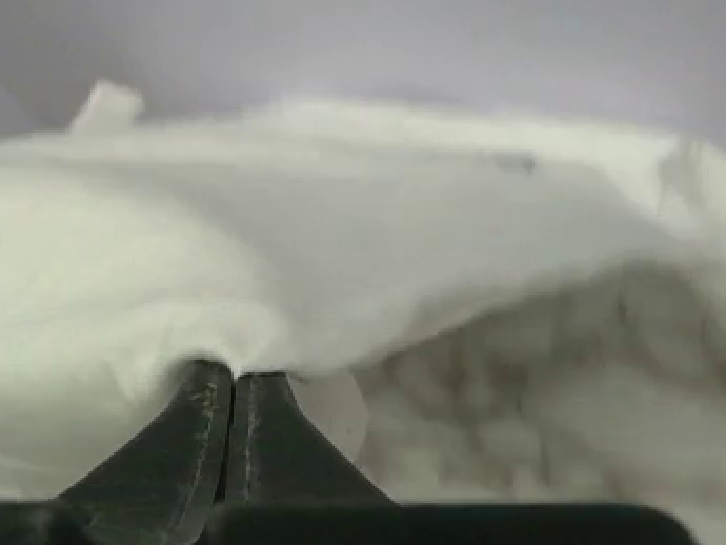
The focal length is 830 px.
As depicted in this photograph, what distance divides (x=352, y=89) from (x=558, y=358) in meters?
0.248

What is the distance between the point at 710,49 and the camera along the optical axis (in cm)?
46.2

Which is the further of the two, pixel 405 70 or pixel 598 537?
pixel 405 70

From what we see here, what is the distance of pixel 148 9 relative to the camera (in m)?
0.636

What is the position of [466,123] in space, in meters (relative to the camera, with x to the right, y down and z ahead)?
(0.073, -0.108, 0.604)

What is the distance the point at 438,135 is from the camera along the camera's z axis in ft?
1.999

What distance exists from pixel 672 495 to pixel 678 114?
8.77 inches

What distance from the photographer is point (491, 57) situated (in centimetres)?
53.5

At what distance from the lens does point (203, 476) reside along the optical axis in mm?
86

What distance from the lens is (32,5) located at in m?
0.700

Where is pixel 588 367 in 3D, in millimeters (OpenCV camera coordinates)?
(141, 60, 541)

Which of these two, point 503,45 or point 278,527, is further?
point 503,45

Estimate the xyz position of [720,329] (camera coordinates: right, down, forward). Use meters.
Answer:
(0.213, 0.034, 0.520)

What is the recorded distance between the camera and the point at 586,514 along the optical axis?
0.036 m

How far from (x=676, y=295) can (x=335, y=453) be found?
0.492 metres

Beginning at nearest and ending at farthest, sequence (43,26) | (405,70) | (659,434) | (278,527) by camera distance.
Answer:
(278,527), (659,434), (405,70), (43,26)

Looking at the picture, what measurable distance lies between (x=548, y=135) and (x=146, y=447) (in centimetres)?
51.0

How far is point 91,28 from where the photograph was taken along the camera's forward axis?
0.696 metres

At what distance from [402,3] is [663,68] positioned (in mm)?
159

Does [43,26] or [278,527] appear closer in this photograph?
[278,527]

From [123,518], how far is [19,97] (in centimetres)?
92.0

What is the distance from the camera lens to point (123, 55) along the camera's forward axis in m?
0.716

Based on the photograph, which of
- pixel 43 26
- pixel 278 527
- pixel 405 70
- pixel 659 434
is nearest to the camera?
pixel 278 527
